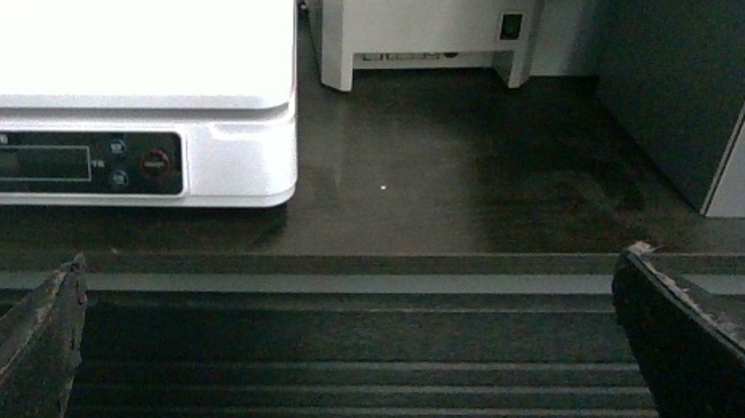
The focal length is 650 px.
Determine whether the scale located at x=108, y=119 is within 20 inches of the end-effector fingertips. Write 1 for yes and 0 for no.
1

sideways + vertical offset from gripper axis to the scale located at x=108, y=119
4.2 inches to the left / 3.9 inches down

